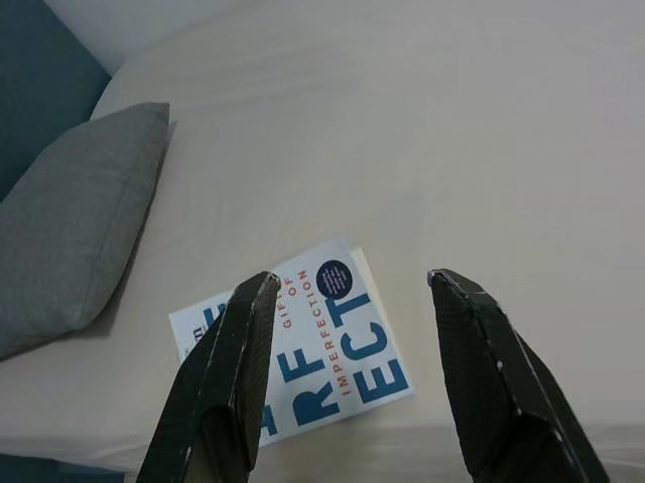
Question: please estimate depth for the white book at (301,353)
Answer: ~35.9 cm

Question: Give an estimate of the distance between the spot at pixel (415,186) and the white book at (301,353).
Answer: ~21.4 cm

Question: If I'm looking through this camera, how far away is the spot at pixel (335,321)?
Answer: ~35.5 cm

